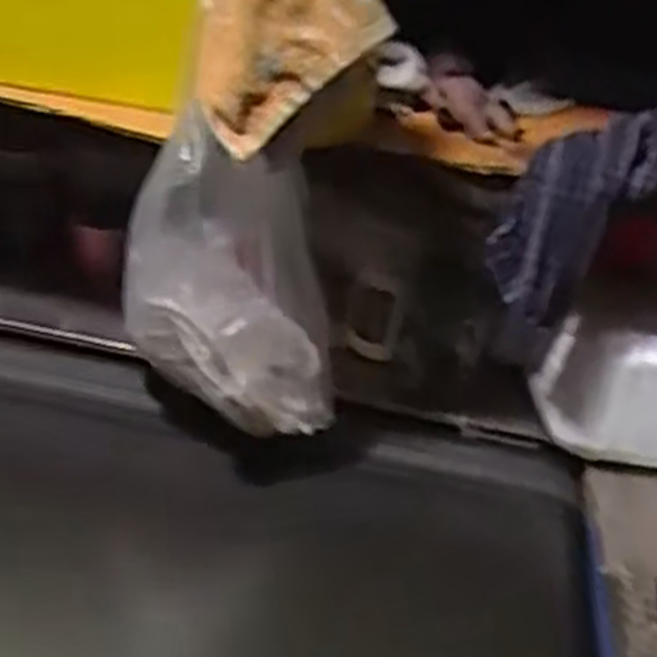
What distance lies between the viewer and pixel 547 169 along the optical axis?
0.813 metres

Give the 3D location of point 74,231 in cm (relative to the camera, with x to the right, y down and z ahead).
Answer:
(-28.8, -11.0, 113.0)

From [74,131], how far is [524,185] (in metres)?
0.402

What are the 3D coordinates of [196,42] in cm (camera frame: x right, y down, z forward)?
(-10.4, -22.6, 79.8)

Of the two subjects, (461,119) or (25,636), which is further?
(461,119)

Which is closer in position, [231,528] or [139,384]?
[231,528]

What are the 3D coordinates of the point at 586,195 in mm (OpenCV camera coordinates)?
(201, -104, 803)

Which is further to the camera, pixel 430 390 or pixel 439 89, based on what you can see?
pixel 430 390

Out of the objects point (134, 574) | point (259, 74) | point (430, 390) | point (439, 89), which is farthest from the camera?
point (430, 390)

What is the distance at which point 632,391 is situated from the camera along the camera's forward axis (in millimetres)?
899

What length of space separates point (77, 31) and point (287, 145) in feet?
0.742

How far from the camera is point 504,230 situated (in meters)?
0.828

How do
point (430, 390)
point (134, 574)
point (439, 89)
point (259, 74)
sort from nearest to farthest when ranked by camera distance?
point (259, 74)
point (134, 574)
point (439, 89)
point (430, 390)

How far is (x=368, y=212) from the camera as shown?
3.555ft

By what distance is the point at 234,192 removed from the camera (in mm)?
818

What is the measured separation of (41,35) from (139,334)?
0.870ft

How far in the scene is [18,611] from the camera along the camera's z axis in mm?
785

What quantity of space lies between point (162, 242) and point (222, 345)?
103 mm

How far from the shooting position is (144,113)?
0.869 meters

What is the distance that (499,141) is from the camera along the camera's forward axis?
0.878 meters

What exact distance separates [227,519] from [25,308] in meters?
0.340

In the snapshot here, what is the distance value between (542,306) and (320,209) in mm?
330

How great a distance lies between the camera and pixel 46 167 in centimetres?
104.0
